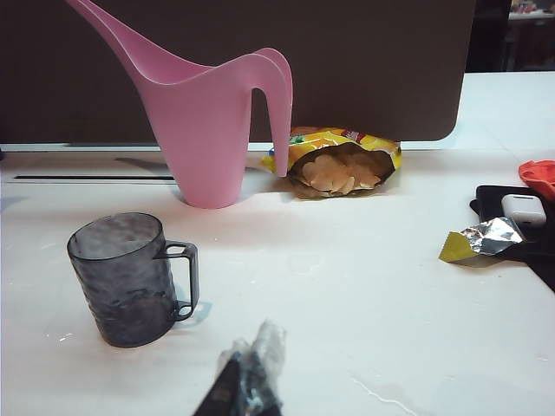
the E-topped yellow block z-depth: not in view
snack bag position in the image: <340, 166>
